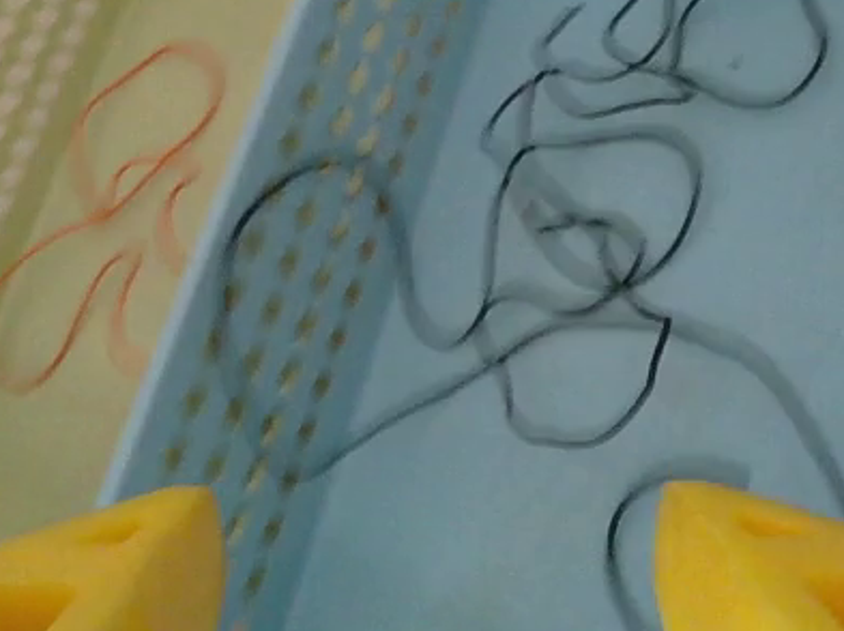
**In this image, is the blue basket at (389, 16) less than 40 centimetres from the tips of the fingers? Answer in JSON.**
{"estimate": true}

